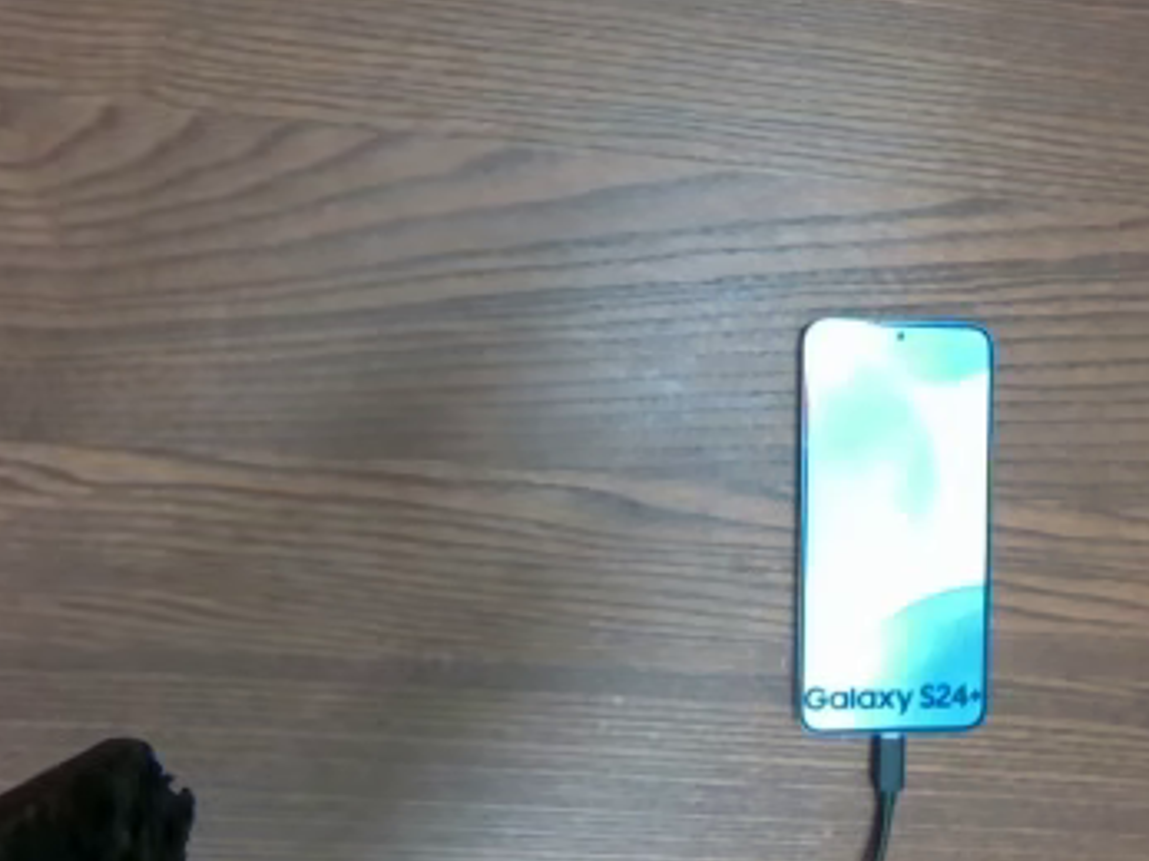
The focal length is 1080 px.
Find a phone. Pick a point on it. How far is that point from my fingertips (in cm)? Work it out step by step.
Where the fingertips would meet: pixel (687, 803), depth ≈ 9.5 cm
Phone: pixel (889, 372), depth ≈ 41.5 cm
Ahead = object depth − fingertip depth = 41.5 − 9.5 = 32.0 cm
Right of the fingertips ≈ 7.4 cm
Down from the fingertips ≈ -5.3 cm
Distance = √(ahead² + right² + down²) = √(32.0² + 7.4² + (-5.3)²) = 33.3 cm
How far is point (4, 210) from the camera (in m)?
0.377
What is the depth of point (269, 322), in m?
0.389
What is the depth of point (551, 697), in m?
0.404
